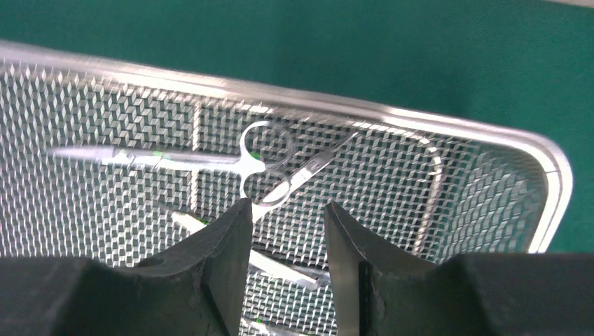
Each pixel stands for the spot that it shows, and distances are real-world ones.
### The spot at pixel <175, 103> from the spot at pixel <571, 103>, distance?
Roughly 22.1 cm.

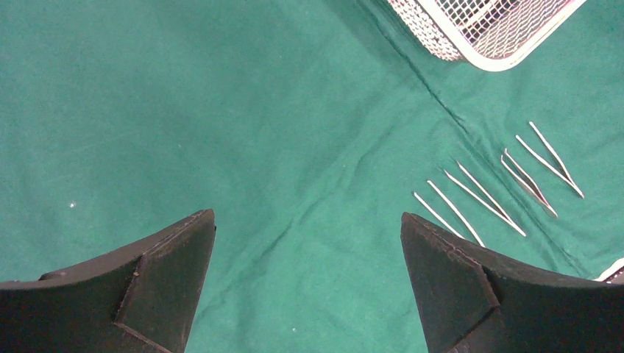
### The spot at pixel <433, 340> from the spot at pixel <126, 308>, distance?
Roughly 9.7 cm.

